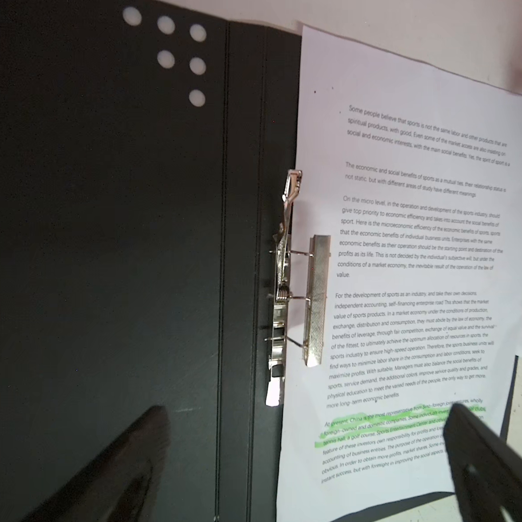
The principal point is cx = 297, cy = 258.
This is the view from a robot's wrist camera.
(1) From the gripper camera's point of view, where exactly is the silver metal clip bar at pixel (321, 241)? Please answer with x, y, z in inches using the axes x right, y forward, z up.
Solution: (0.4, 6.3, 0.3)
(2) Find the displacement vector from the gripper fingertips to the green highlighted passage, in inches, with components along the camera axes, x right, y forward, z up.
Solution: (1.3, 4.6, -2.5)
